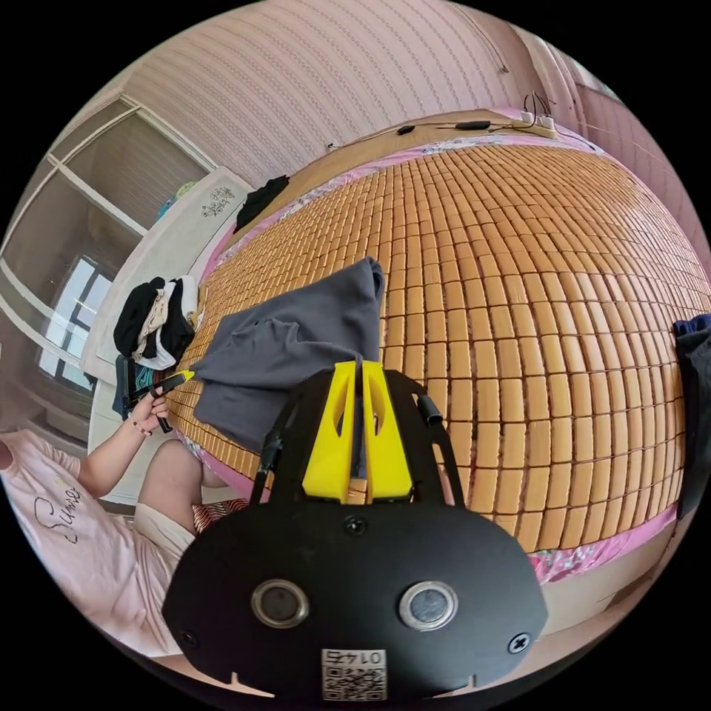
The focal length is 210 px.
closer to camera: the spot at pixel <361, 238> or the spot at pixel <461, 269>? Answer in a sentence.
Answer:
Of the spot at pixel <361, 238> and the spot at pixel <461, 269>, the lower depth value goes to the spot at pixel <461, 269>.
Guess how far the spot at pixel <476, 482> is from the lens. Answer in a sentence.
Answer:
The estimated depth of the spot at pixel <476, 482> from the camera is 14.5 cm.
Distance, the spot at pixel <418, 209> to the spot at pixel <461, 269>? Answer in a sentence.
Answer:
The 3D distance between the spot at pixel <418, 209> and the spot at pixel <461, 269> comes to 19.4 cm.
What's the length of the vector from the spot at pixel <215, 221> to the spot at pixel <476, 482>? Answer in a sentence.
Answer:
Measured point to point, the spot at pixel <215, 221> and the spot at pixel <476, 482> are 194.0 cm apart.
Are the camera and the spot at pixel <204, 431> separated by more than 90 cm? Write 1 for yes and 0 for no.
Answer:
0
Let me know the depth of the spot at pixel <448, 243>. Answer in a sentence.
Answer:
The spot at pixel <448, 243> has a depth from the camera of 25.3 cm.
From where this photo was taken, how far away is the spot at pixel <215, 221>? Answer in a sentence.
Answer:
The photo places the spot at pixel <215, 221> at a depth of 113.2 cm.
